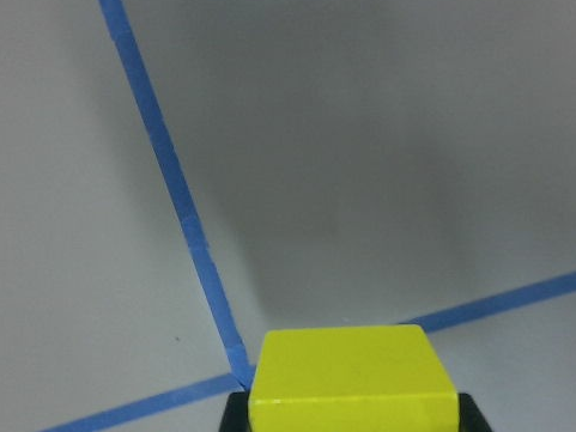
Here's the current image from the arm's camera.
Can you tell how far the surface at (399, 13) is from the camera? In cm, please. 25.7
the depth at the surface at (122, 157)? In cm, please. 27.5
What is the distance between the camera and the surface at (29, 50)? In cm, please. 26.9
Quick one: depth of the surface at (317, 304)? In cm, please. 28.1
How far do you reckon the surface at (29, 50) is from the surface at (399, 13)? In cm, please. 17.6
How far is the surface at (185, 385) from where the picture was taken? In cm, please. 29.1
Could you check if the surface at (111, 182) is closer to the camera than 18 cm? No.
